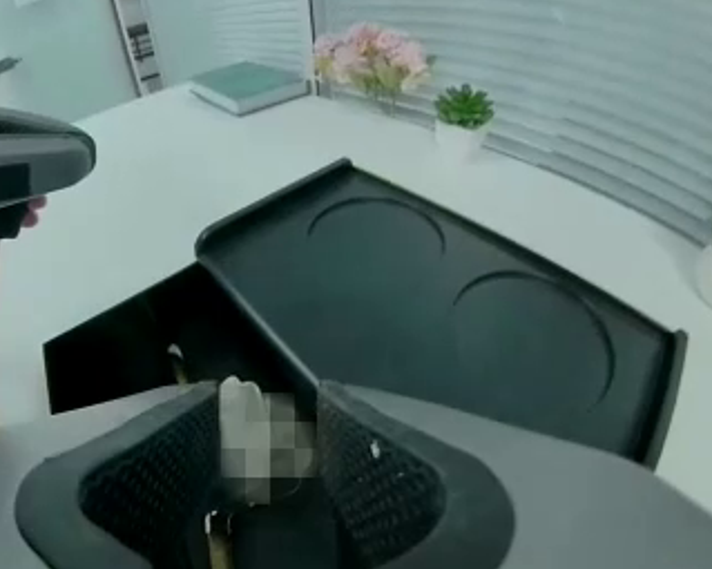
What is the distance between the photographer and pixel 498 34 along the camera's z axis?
0.348 meters

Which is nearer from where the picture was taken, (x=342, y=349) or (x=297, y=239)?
(x=342, y=349)

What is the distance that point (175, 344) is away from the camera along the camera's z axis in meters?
0.206

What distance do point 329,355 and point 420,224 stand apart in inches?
4.10

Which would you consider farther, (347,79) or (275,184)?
(347,79)

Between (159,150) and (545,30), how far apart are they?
56.2cm

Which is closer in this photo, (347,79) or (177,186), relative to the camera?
(177,186)

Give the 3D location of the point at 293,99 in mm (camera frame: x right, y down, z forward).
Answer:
(-108, -361, 589)

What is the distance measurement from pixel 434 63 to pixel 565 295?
401mm

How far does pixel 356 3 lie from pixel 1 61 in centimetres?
229.6

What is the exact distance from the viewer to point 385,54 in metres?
0.406

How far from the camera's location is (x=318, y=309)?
0.167 meters

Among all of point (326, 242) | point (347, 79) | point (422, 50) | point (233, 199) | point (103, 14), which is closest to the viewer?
point (326, 242)

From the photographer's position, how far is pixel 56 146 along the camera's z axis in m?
0.114

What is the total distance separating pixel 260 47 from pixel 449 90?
531 mm

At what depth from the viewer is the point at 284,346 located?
0.152m

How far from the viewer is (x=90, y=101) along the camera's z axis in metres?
1.607

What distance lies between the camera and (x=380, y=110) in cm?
51.6

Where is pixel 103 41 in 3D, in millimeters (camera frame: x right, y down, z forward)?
(-1629, -1638, 1464)

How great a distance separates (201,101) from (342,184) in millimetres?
593

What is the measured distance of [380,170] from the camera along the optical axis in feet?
1.302

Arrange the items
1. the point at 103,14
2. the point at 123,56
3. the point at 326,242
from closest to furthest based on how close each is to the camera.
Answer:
the point at 326,242
the point at 103,14
the point at 123,56

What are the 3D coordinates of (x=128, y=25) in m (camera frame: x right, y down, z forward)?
(-1.501, -1.806, 1.543)
